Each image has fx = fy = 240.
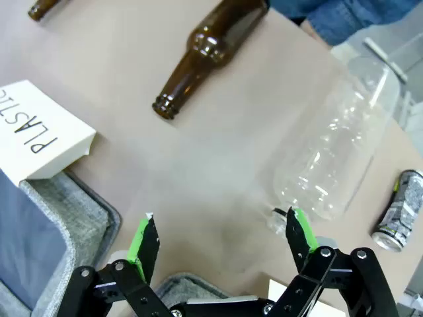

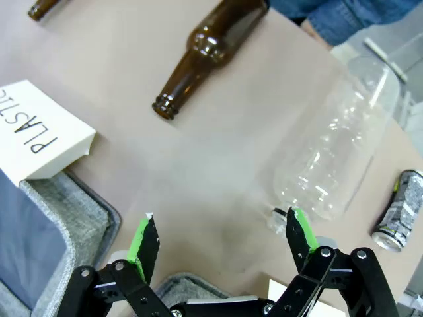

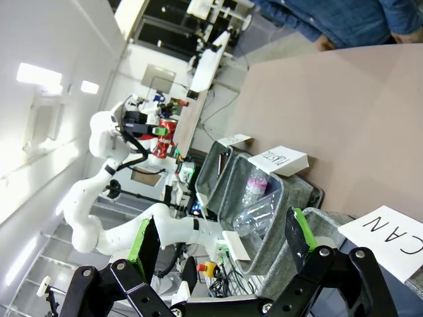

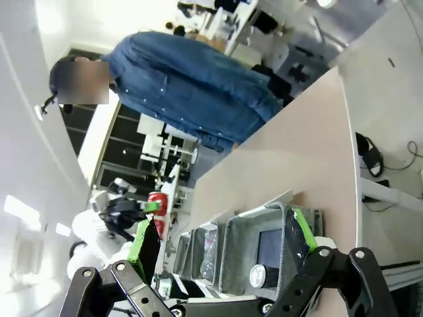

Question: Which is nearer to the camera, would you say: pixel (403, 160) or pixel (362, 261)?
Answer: Pixel (362, 261)

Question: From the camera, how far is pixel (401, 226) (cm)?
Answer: About 79.9 centimeters

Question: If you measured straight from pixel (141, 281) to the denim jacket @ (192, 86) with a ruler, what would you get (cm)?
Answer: About 85.4 centimeters

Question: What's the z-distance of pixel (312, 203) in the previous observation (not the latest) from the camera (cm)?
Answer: About 43.5 centimeters

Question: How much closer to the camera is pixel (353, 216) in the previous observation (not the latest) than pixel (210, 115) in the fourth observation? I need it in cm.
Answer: 58.4 centimeters

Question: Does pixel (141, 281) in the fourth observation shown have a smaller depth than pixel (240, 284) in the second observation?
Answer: Yep

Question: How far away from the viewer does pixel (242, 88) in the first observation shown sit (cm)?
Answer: About 21.6 centimeters

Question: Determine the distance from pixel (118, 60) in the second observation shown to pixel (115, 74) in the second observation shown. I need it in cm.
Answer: About 1.5 centimeters

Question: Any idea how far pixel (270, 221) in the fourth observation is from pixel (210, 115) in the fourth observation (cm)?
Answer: About 51.3 centimeters

